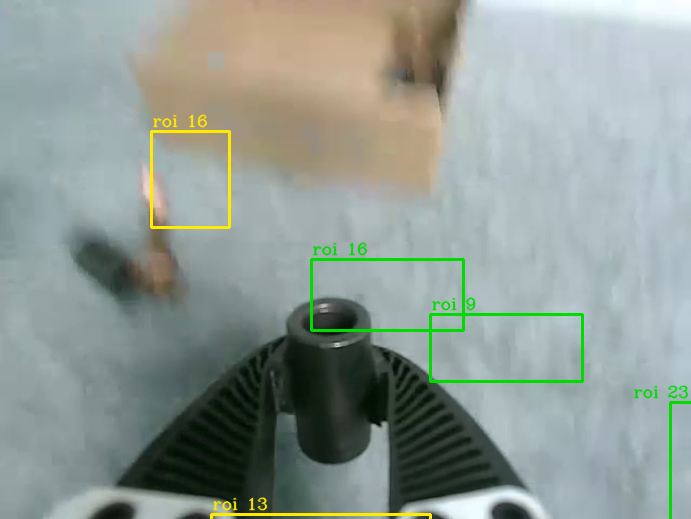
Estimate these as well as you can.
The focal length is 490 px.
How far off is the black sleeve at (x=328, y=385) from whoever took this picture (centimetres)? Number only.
10.8
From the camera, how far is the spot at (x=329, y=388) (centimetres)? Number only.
10.8
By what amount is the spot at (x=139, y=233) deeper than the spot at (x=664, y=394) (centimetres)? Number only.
5.3
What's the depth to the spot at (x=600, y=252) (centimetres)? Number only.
22.9
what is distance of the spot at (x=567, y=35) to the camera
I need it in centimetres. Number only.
33.9
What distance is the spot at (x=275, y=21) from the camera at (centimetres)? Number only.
35.0
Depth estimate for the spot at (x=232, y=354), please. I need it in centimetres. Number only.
20.0
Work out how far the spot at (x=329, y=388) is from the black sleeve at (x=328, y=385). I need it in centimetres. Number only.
0.1
